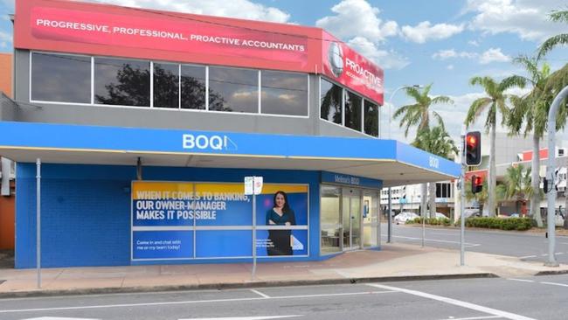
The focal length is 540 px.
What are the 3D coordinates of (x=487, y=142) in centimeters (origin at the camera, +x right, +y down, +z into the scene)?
(2682, -225, 7169)

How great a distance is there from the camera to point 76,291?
11656mm

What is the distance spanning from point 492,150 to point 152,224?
108ft

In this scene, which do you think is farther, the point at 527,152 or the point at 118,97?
the point at 527,152

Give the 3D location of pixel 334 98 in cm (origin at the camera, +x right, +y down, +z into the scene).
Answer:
(172, -211, 1858)

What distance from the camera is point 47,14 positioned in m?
15.3

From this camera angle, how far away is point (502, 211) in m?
67.6

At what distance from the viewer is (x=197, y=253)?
53.2ft

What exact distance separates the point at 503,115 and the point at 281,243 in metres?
28.4

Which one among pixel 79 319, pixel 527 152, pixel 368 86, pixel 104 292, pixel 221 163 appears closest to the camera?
pixel 79 319

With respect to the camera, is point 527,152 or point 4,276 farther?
point 527,152

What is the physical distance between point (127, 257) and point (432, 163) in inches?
393

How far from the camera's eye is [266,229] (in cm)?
1680

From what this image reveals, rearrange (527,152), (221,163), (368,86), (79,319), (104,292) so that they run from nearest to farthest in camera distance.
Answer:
1. (79,319)
2. (104,292)
3. (221,163)
4. (368,86)
5. (527,152)

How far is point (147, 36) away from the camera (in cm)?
1609

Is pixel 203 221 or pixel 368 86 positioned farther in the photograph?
pixel 368 86

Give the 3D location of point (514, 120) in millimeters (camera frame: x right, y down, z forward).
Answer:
(15927, -2750, 37562)

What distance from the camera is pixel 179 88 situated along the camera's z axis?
54.2 ft

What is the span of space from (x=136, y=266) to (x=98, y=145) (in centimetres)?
465

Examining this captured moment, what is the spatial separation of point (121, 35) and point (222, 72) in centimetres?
313

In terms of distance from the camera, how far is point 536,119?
1356 inches

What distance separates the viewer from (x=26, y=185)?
1499cm

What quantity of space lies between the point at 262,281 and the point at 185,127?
5.90 m
